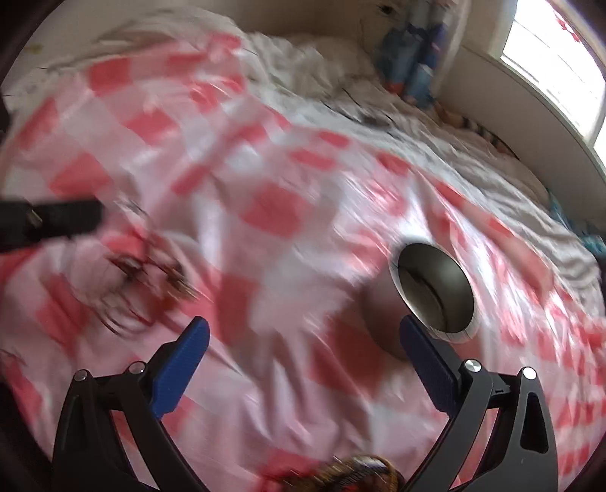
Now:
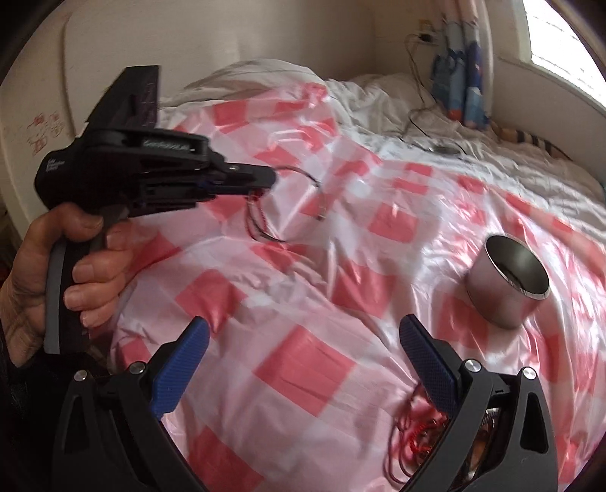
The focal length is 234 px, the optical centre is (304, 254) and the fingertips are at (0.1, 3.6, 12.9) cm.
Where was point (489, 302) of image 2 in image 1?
[389, 332]
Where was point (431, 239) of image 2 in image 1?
[323, 233]
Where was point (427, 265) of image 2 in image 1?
[310, 271]
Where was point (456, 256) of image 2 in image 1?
[356, 259]
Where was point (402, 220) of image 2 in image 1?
[289, 205]
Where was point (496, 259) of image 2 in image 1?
[410, 268]
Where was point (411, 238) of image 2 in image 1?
[293, 231]
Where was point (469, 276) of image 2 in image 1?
[370, 290]
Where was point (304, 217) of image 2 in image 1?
[170, 196]
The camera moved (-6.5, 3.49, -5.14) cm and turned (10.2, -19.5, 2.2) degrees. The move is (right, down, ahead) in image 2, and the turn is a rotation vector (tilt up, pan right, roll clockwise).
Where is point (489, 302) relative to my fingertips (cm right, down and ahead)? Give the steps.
Match in image 1: (389, 332)
Lens distortion: too large to triangulate
Estimated depth ≈ 17.1 cm
Right of the camera ≈ 18.1 cm
Down from the camera ≈ 4.8 cm
From the fingertips = (right, down, depth) - fingertips = (18.1, 4.8, 17.1) - (0.1, 3.6, 12.9) = (18.0, 1.2, 4.2) cm
If I closed now, would that point be between the fingertips? no
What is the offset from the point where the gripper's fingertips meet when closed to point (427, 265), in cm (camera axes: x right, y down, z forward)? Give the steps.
Match in image 1: (310, 271)
Lens distortion: significant, but it mostly cancels in the depth
With the camera's turn undone = (310, 271) rotated by (-10.2, 19.5, -2.2) degrees = (397, 315)
Disparity in y = 315 - 265 = 50 px
Pixels from centre = 315 - 254 = 61 px
Depth = (focal length × move down - pixels from centre × move ahead) / disparity = (234 × 3.49 - 61 × (-5.14)) / 50 = (816.66 - (-313.54)) / 50 = 1130.2 / 50 = 22.6 cm
Right of the camera ≈ 13.3 cm
Down from the camera ≈ 1.2 cm
From the fingertips = (right, down, depth) - fingertips = (13.3, 1.2, 22.6) - (0.1, 3.6, 12.9) = (13.2, -2.4, 9.7) cm
If I closed now, would that point be between the fingertips? no
